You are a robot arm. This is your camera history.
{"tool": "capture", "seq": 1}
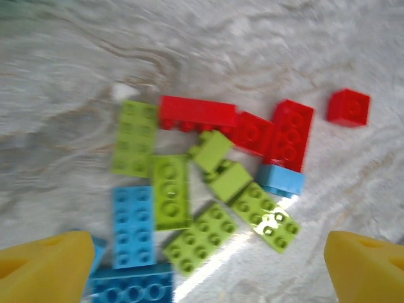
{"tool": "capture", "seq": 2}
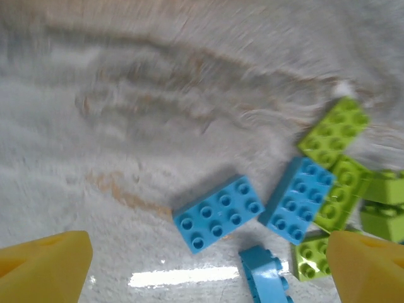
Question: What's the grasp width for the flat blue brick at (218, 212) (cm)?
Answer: 3.2 centimeters.

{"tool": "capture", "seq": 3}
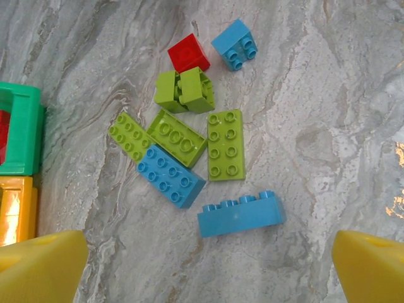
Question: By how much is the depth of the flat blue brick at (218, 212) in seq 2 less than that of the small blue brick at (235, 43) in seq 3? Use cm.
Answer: 3.1 centimeters.

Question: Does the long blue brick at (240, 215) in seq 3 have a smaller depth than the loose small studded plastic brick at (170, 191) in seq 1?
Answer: Yes.

